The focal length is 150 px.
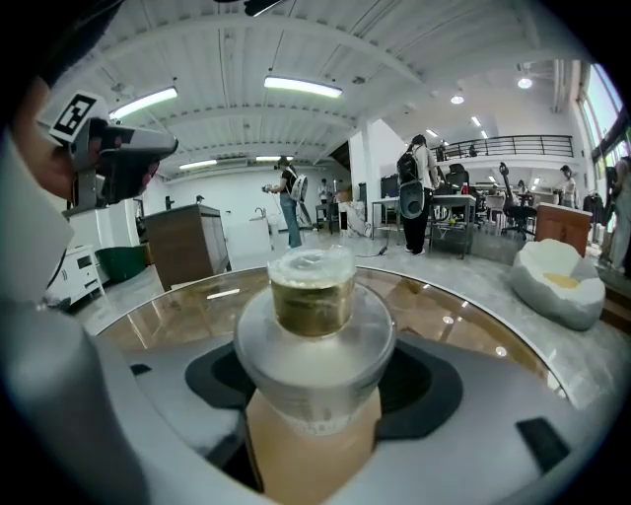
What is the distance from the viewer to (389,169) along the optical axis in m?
3.86

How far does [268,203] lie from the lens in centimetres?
522.9

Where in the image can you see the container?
[313,345]

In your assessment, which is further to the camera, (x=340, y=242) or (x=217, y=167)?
(x=217, y=167)

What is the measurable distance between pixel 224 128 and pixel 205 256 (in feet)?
12.11

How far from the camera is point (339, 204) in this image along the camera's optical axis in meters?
3.57

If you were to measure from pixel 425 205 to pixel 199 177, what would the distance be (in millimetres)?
6405

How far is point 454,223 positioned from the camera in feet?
5.26

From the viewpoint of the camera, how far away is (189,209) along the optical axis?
832mm

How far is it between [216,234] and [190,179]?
201.68 inches

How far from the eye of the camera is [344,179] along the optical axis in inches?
222.23

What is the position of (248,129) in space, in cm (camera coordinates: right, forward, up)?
(-171.9, 288.7, 311.8)

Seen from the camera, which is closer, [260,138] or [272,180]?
[260,138]

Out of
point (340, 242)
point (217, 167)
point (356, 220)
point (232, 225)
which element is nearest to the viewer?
point (232, 225)

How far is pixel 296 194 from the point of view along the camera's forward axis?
2272 mm

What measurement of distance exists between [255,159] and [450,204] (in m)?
5.37

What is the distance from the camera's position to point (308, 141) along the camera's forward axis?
4.02 meters

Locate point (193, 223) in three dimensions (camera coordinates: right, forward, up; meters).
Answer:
(-0.880, 0.866, 0.216)
